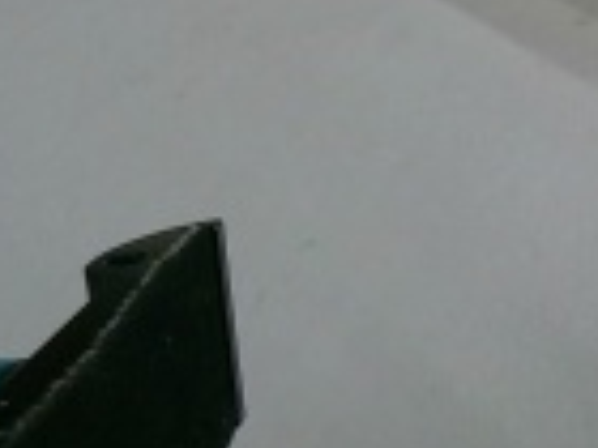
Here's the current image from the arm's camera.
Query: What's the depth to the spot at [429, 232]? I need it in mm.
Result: 178 mm, roughly.
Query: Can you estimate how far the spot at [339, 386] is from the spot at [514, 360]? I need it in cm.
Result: 3.1 cm
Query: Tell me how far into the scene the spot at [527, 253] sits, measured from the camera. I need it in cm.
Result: Estimated at 16.7 cm.
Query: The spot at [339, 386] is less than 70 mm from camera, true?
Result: no
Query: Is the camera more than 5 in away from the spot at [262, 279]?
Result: yes
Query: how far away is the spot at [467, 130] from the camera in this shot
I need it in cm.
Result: Roughly 19.2 cm.
